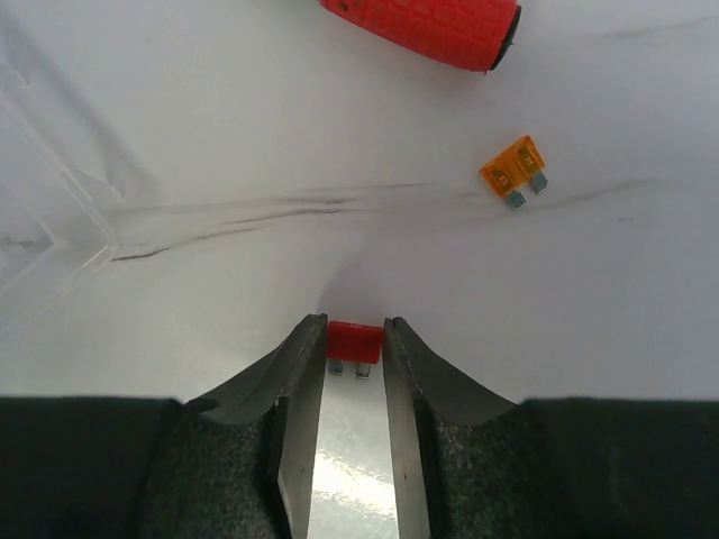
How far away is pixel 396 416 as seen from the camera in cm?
10.0

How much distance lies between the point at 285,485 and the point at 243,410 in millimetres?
14

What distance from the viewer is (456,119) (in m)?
0.14

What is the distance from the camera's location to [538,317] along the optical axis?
0.15 metres

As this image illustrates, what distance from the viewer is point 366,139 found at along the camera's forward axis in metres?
0.14

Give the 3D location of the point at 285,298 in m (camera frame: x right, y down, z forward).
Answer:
(-0.026, 0.009, 0.150)

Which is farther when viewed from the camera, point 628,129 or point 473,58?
point 628,129

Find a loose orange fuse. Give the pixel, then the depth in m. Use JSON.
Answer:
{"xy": [517, 171], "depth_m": 0.145}

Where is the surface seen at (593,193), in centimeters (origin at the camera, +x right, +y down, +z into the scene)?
(7.8, -2.7, 14.9)

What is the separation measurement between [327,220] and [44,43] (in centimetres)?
10.3

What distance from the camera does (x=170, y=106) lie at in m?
0.14

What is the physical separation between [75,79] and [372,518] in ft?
0.59

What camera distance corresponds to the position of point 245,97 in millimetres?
140

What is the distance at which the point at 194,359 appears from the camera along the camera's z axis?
15.2 centimetres

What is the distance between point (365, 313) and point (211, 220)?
0.06m

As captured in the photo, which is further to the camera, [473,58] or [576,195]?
[576,195]

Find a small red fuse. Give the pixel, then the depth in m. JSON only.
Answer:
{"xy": [354, 340], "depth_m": 0.149}

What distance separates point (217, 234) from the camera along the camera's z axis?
0.15 m

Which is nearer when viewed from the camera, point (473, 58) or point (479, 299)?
point (473, 58)
